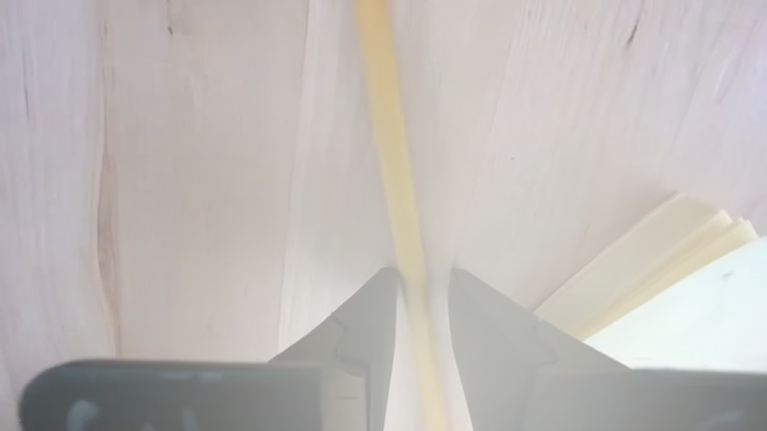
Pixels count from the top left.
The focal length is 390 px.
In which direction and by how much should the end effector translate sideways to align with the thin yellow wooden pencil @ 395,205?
Left by 8 mm

